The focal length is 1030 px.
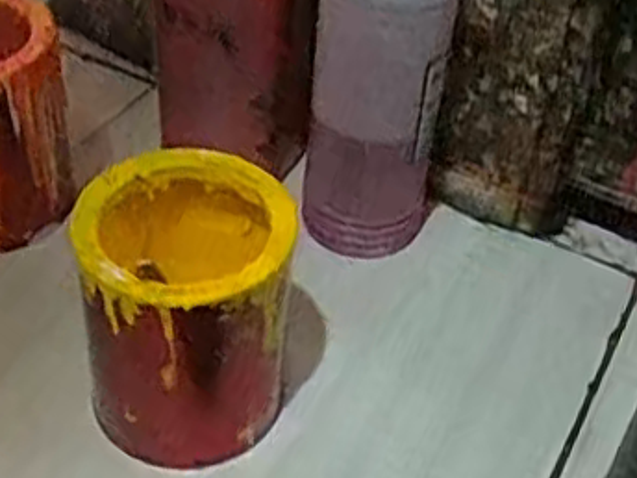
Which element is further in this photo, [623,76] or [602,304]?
[602,304]

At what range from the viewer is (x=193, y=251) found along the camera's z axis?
0.579 metres

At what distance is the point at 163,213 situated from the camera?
1.874ft

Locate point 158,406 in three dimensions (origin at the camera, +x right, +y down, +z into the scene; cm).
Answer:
(-8.2, 8.6, 53.0)

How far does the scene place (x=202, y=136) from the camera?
27.41 inches

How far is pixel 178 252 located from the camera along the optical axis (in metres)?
0.577

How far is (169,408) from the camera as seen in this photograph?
0.531 metres

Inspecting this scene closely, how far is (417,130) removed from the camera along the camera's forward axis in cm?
62.2

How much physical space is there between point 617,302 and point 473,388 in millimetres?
121

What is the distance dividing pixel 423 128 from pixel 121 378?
23.4 centimetres

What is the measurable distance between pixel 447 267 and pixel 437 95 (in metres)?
0.129

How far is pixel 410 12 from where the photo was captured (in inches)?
22.85

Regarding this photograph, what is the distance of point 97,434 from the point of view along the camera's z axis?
57.1 centimetres

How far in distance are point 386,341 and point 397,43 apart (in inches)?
7.21

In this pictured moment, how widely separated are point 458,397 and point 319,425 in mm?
91

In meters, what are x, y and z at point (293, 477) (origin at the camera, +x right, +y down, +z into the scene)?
(-0.014, 0.137, 0.596)

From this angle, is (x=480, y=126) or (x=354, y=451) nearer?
(x=354, y=451)

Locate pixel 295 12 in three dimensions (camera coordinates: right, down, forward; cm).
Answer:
(-1.4, -14.0, 63.2)

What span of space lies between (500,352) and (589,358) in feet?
0.186

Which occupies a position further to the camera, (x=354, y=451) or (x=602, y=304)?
(x=602, y=304)

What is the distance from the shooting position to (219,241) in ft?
1.900
